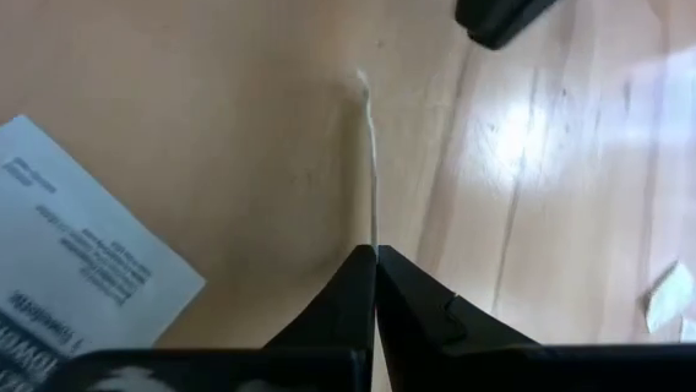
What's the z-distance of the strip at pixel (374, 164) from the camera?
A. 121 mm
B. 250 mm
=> A
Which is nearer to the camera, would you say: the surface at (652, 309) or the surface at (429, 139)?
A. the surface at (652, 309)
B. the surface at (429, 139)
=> B
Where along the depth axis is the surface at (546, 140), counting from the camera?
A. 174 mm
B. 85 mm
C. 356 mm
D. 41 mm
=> A
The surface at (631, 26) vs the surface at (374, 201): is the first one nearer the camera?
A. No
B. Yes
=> A
